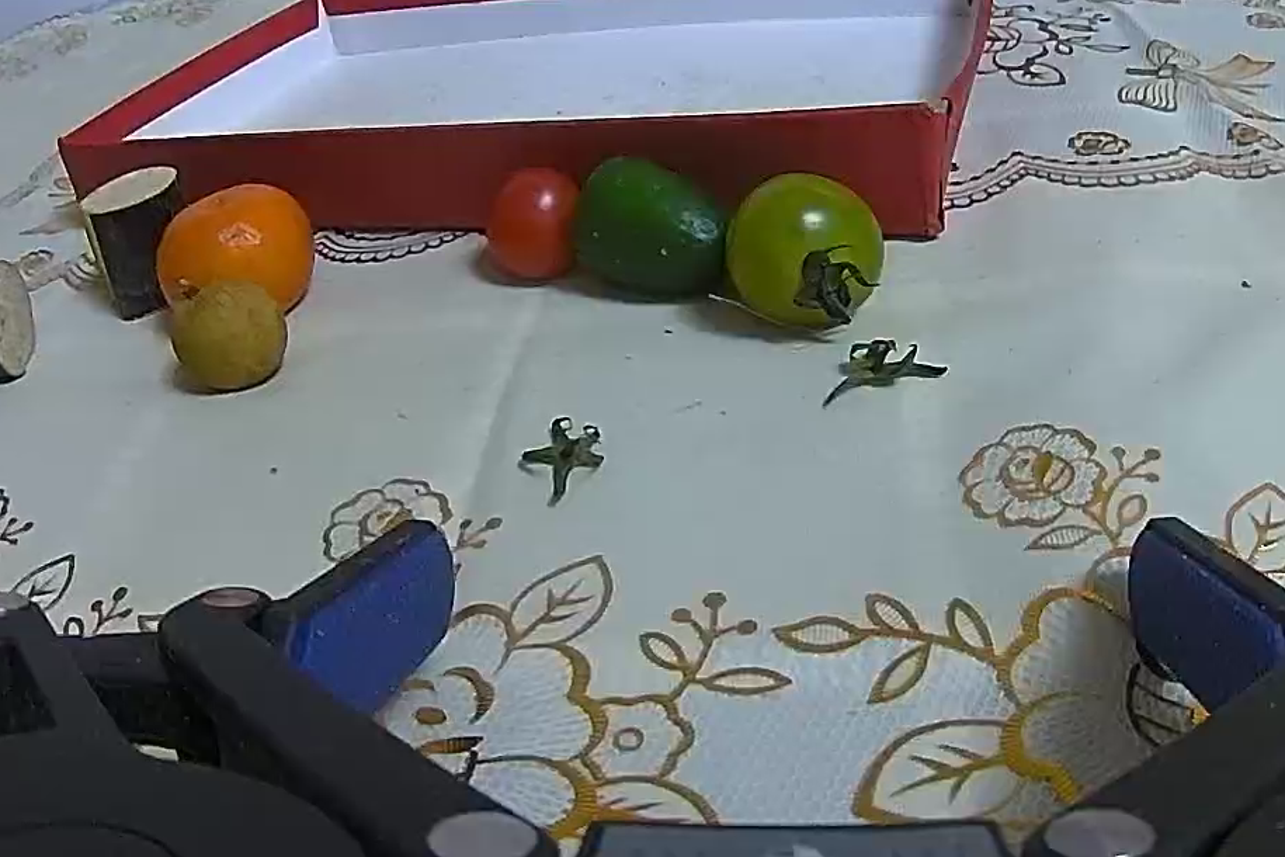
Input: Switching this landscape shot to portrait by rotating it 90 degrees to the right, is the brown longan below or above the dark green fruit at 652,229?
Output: above
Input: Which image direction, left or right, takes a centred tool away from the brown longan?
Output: right
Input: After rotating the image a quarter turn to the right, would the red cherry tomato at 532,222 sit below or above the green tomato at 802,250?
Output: above
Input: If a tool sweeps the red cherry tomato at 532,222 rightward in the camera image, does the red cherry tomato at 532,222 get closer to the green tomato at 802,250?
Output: yes
